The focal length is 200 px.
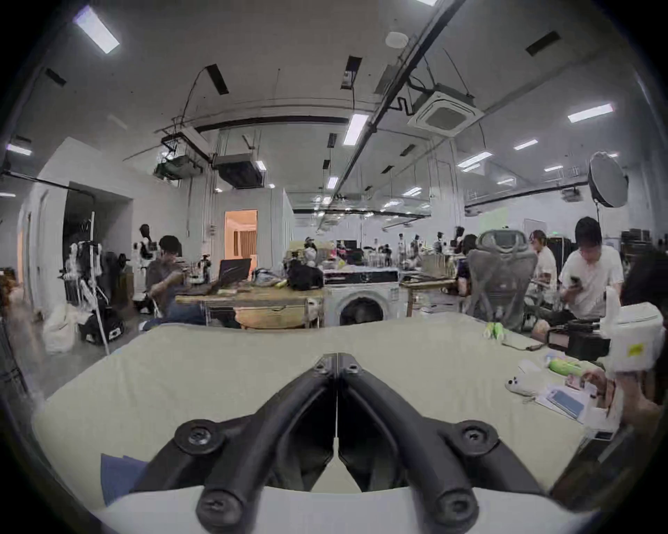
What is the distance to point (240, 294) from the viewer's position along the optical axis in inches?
44.78

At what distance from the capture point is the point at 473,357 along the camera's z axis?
24.43 inches

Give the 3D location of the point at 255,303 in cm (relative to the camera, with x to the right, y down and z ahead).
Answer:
(-48.1, 21.9, 113.9)

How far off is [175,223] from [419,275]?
19.878 feet

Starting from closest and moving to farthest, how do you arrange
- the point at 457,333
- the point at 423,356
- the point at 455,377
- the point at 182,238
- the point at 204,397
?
1. the point at 204,397
2. the point at 455,377
3. the point at 423,356
4. the point at 457,333
5. the point at 182,238

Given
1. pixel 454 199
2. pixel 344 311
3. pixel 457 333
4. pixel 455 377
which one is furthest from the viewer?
pixel 454 199

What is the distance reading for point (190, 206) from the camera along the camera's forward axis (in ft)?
15.64

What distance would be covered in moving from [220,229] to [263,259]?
175.0 centimetres

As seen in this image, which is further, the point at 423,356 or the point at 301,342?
the point at 301,342

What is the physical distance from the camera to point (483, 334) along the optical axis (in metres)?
0.78

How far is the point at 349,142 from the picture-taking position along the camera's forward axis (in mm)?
3840

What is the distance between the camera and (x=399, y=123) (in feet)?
16.81

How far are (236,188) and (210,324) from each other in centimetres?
567.5

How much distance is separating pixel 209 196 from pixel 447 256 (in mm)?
6410

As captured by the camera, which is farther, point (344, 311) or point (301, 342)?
point (344, 311)

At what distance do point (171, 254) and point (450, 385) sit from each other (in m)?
2.31

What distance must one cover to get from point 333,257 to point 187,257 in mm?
5344

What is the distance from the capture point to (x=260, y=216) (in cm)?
586.9

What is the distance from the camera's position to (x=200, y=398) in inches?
16.06

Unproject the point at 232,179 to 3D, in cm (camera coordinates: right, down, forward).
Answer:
(-295.0, -255.7, 488.7)

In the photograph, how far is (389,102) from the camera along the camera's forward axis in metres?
2.61

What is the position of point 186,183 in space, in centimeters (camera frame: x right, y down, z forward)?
(-454.0, -259.6, 461.9)

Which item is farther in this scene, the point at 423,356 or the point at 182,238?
the point at 182,238
